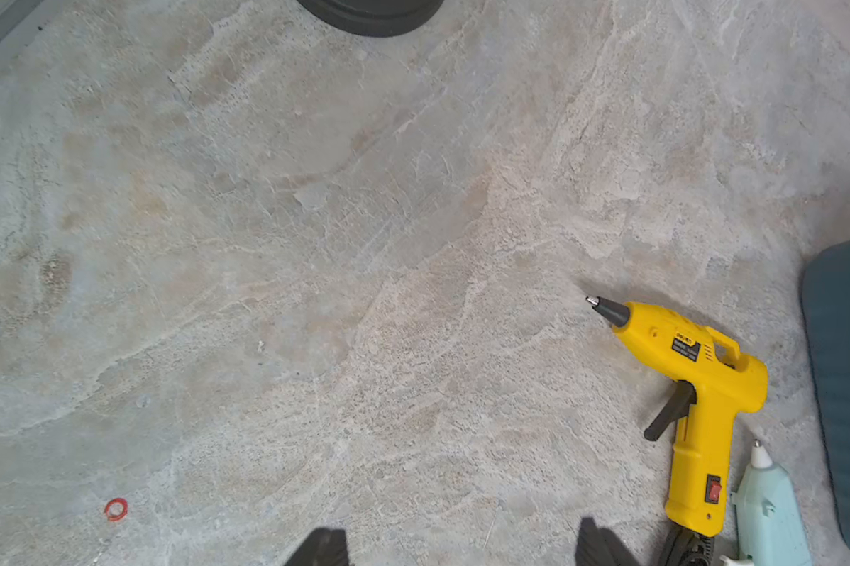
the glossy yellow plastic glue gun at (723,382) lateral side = Right.
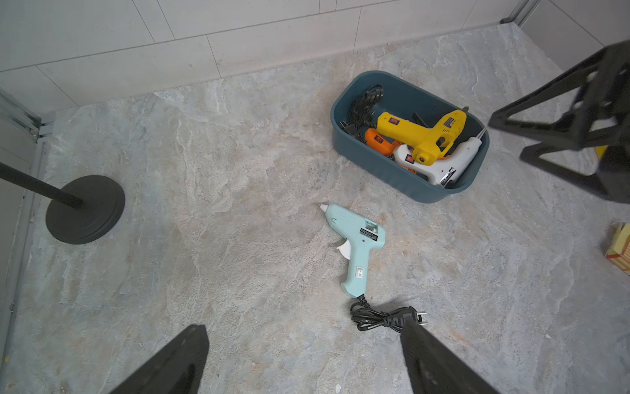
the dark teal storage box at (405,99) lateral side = Right.
